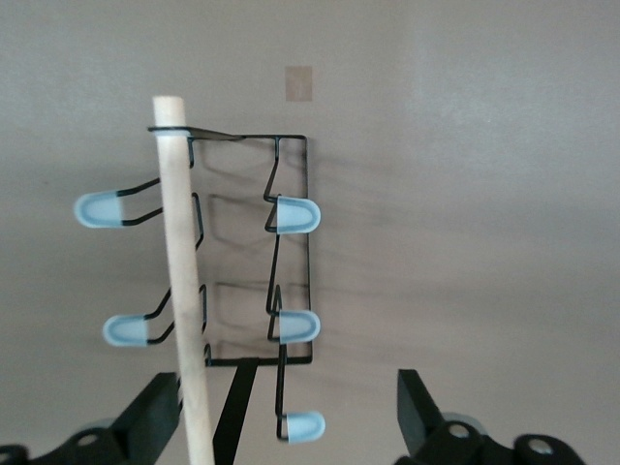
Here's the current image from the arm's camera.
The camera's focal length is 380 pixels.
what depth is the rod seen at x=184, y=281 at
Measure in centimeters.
18.3 centimeters
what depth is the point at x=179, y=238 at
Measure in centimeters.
17.8 centimeters
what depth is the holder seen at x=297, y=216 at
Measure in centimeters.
21.2 centimeters
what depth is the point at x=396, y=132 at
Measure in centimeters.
33.9 centimeters
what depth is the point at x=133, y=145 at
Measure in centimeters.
33.9 centimeters
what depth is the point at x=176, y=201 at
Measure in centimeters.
17.5 centimeters
